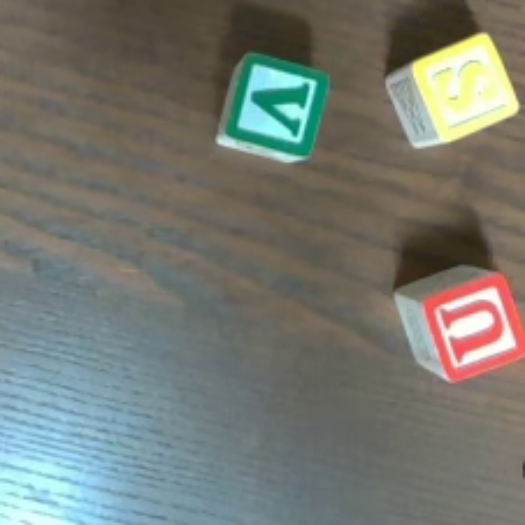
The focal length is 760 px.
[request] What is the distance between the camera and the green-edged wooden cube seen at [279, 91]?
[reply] Approx. 0.257 m.
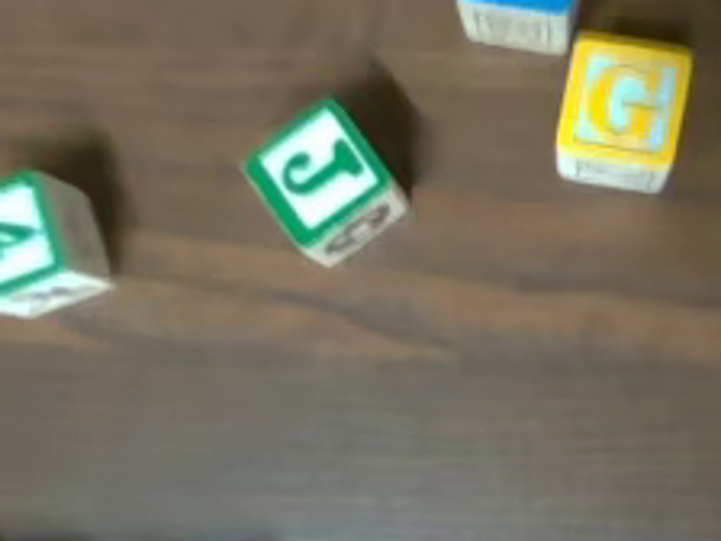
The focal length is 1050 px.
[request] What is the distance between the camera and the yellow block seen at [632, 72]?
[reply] Approx. 0.264 m.
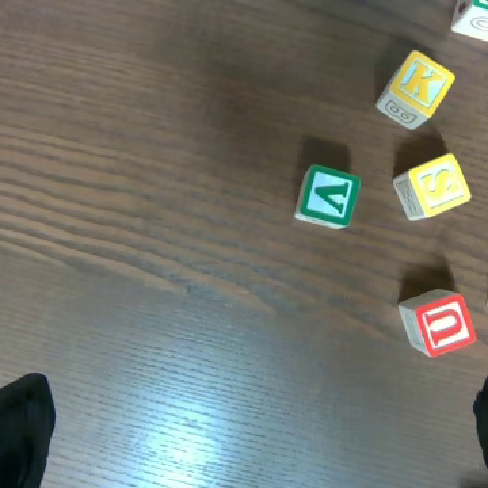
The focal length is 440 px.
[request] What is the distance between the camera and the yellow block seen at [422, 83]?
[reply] Approx. 0.260 m.
